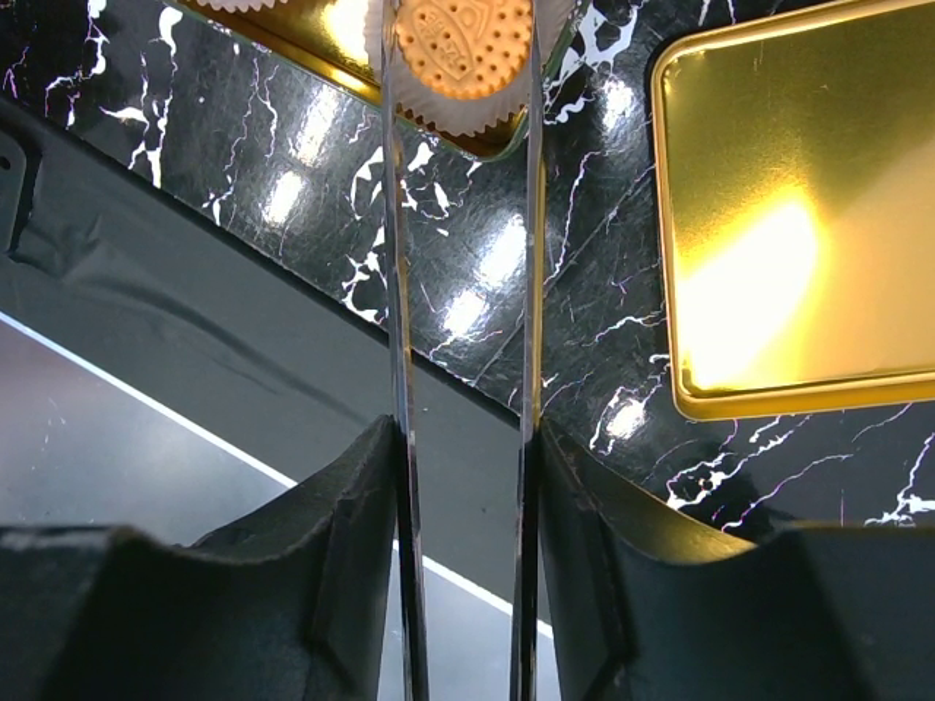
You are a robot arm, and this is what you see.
Give me the side offset to the yellow tray at (794, 124), measured from the fingertips. No need to be exact. Spell it out.
Answer: Right: one hundred thirty-four millimetres
What's the camera depth reading for the yellow tray at (794, 124)? No need to be exact. Spell it out.
Answer: Two hundred thirty-three millimetres
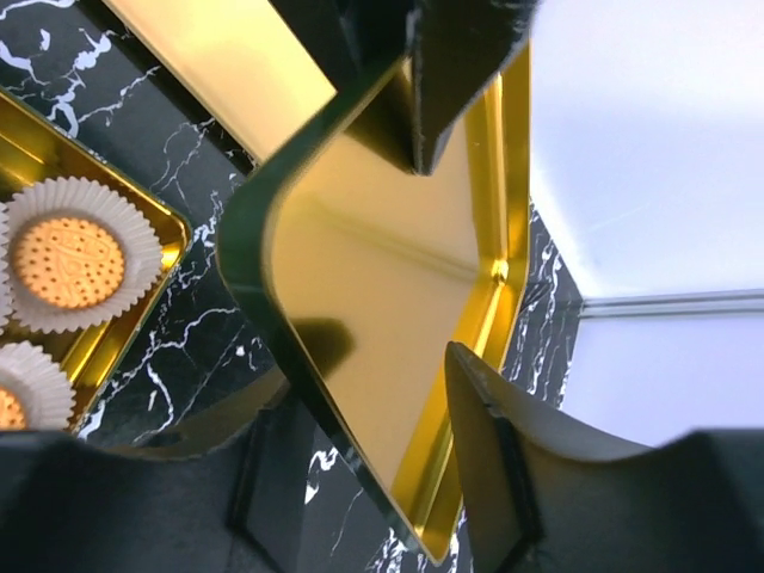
Give me the side offset to the orange cookie at (67, 259), measured from the fingertips. No need to be exact. Spell it out.
Answer: Left: one hundred sixty-one millimetres
What's the camera depth reading for the orange cookie at (67, 259)? No need to be exact. Spell it out.
Answer: Two hundred thirty-seven millimetres
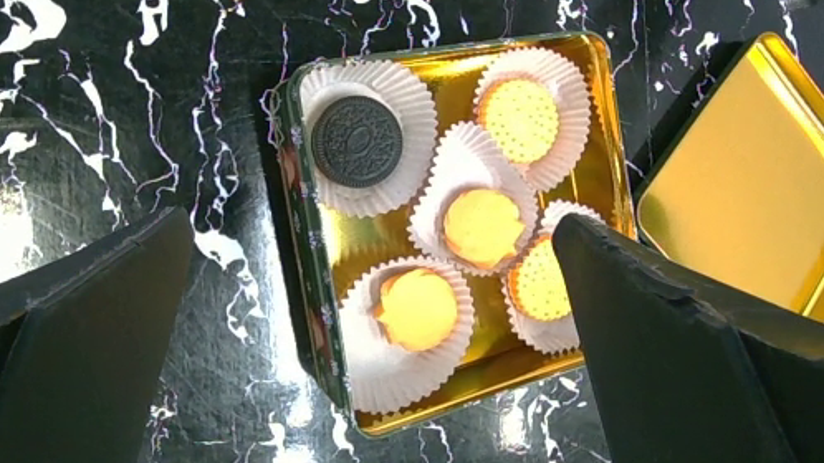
Give me the side offset to the orange cookie at (518, 108), measured from the fingertips. No need to be exact. Spell it out.
Answer: Right: seventy-six millimetres
What's the camera depth reading for the orange cookie at (518, 108)? No need to be exact. Spell it out.
Answer: Three hundred fifty-eight millimetres
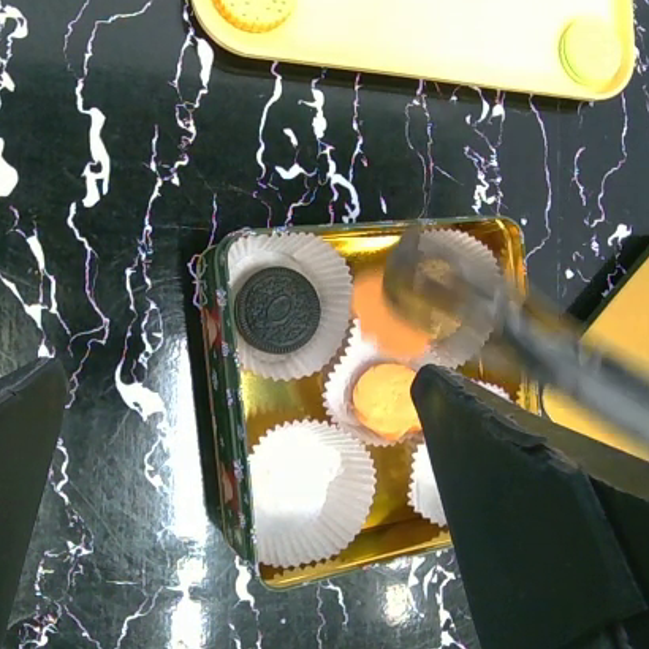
Give me the side offset to the gold tin at (255, 398), measured from the fingertips. No need to be exact. Spell it out.
Answer: Right: five millimetres
What's the camera depth reading for the black cookie at (276, 309)? No need to be exact. Spell it out.
Answer: Three hundred twenty-four millimetres
